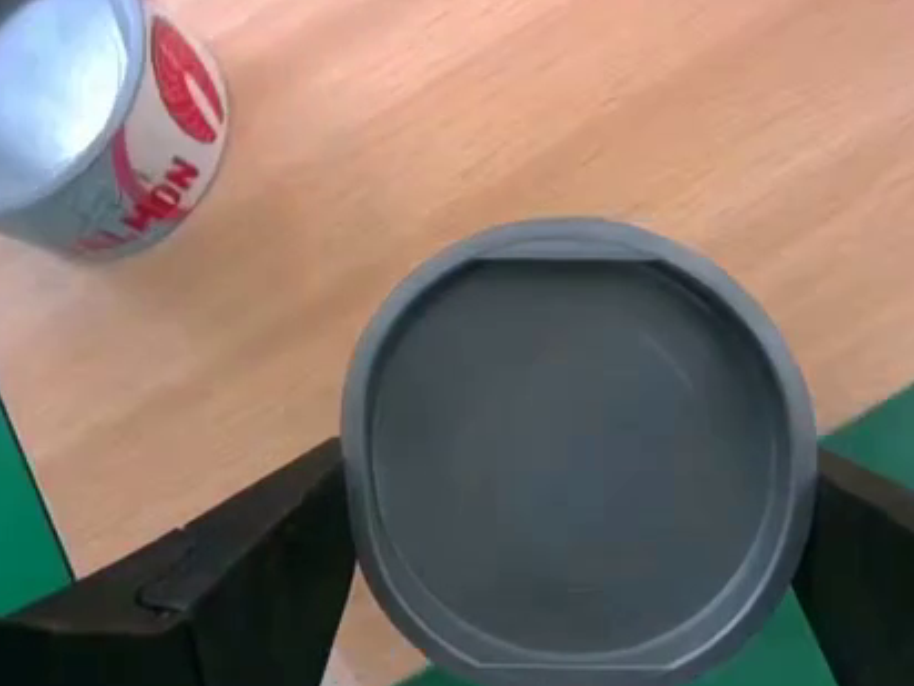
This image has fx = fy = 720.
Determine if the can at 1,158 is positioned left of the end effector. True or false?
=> true
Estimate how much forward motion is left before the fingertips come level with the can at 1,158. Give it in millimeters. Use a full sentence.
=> Along the gripper's pointing direction, the can at 1,158 lies ahead of the fingertips by 53mm.
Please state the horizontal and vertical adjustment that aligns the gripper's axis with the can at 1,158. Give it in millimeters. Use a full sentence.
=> To center the can at 1,158 on the tool axis, the gripper moves 113mm left and 41mm up.
